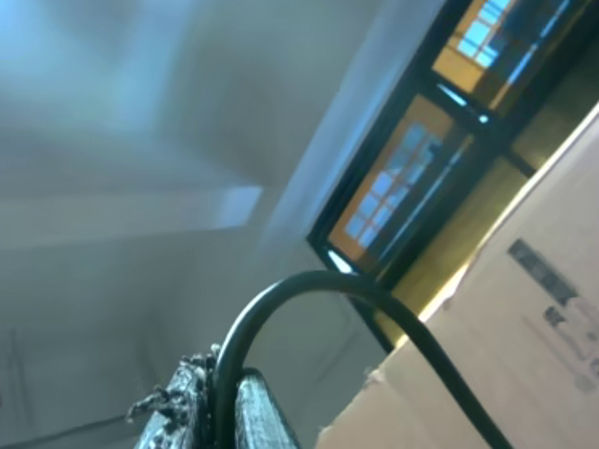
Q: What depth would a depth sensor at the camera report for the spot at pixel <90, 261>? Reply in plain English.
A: The range from the camera to the spot at pixel <90, 261> is 3.41 meters.
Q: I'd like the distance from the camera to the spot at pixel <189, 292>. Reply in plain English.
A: The distance between the lens and the spot at pixel <189, 292> is 4.07 meters.
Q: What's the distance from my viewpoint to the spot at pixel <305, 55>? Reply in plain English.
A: The distance between the lens and the spot at pixel <305, 55> is 2.92 meters.
